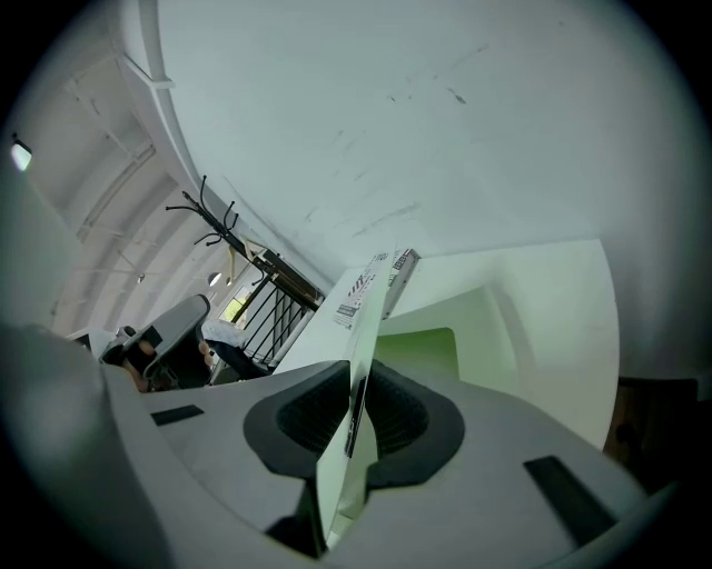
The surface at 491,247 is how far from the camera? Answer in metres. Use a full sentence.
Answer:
The camera is separated from the surface at 491,247 by 0.287 metres.
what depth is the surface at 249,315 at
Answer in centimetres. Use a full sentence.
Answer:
The surface at 249,315 appears at a camera distance of 272.0 centimetres.
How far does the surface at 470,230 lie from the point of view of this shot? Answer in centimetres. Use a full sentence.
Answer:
The distance from the camera to the surface at 470,230 is 29.4 centimetres.
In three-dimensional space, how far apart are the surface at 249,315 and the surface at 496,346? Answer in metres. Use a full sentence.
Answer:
The surface at 249,315 and the surface at 496,346 sit about 3.358 metres from each other.
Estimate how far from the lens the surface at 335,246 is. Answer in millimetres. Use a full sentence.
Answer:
The distance between the lens and the surface at 335,246 is 697 millimetres.
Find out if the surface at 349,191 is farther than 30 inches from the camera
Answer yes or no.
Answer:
No
